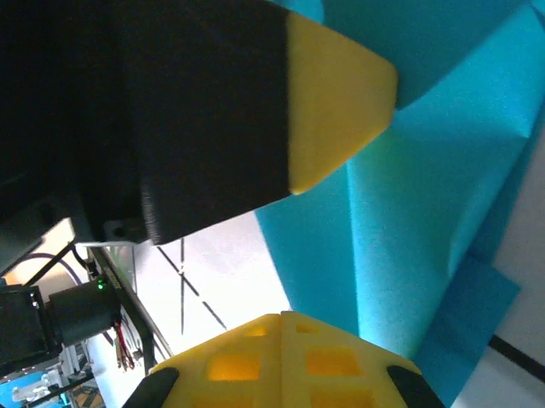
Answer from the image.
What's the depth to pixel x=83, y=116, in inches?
Roughly 2.7 in

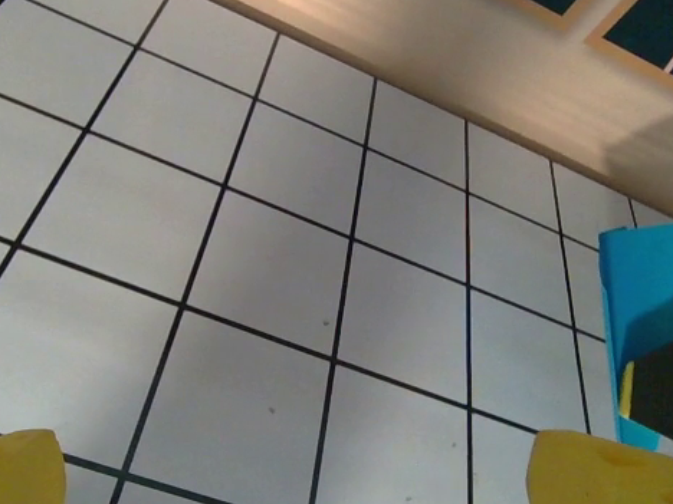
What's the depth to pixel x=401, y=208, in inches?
Roughly 18.1 in

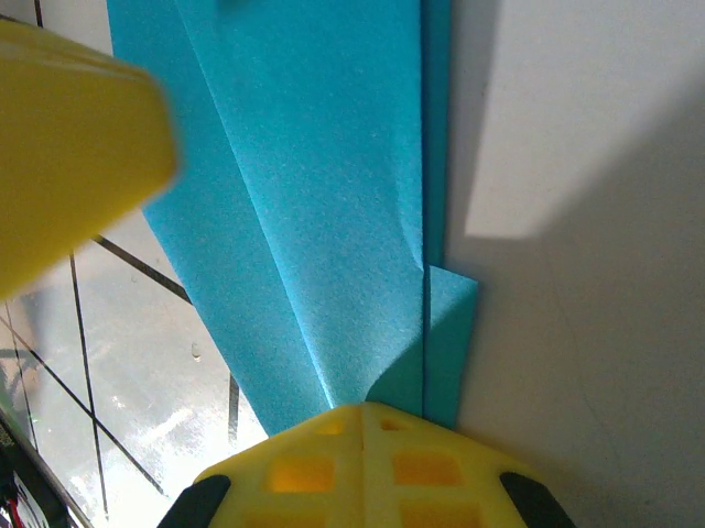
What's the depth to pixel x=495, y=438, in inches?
Roughly 3.0 in

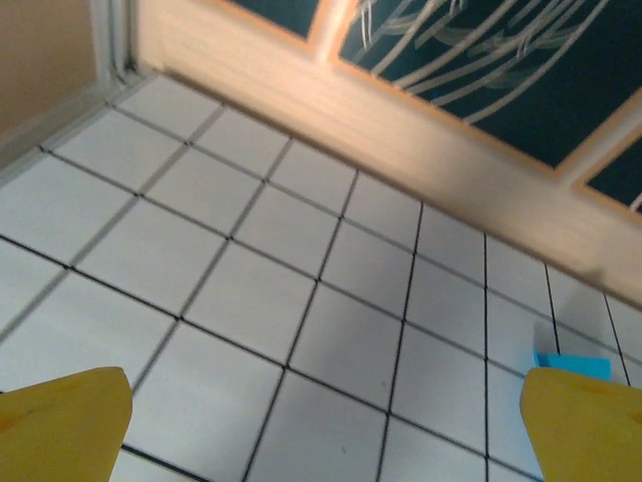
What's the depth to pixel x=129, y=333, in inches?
Roughly 12.3 in

